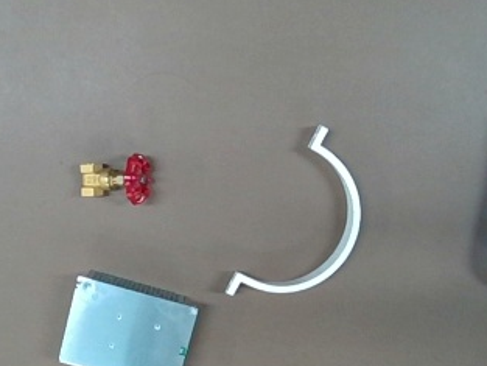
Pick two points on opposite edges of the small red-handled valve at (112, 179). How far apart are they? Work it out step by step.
Physical span ≈ 7.2 cm
Endpoints: (83, 179), (151, 179)
Span in pixels = 151 - 83 = 68 px
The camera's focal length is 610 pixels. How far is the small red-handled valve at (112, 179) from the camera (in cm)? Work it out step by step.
Depth = focal length × physical span / span in pixels = 610 × 7.2 / 68 = 64.6 cm
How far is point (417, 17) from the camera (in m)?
0.602
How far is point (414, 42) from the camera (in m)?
0.606
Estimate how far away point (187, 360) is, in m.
0.674
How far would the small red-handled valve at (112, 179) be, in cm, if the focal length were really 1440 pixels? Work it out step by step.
Depth = focal length × physical span / span in pixels = 1440 × 7.2 / 68 = 152.5 cm
